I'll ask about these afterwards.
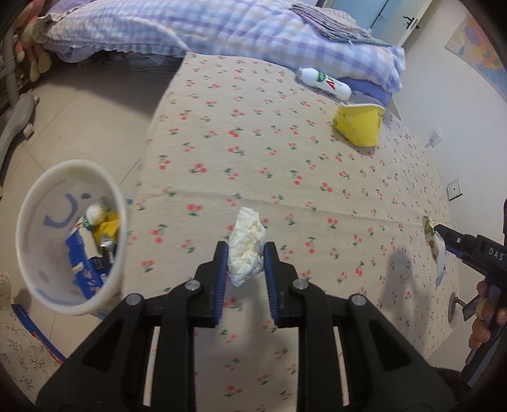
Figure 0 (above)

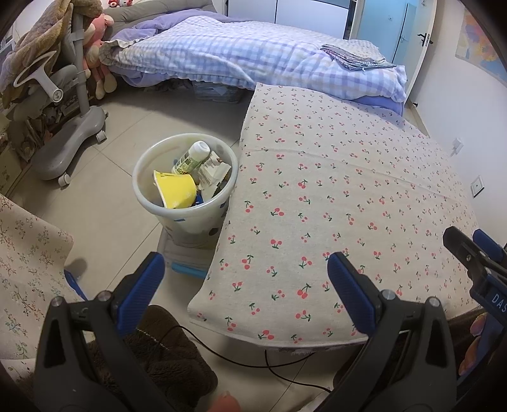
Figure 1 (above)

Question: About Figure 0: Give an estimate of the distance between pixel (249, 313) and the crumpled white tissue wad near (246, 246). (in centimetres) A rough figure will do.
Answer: 8

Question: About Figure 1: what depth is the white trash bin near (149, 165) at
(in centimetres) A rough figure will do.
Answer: 34

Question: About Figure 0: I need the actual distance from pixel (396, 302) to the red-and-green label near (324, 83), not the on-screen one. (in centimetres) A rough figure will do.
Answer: 39

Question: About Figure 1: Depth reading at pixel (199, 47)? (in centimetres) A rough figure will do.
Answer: 62

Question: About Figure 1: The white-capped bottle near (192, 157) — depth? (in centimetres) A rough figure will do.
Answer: 36

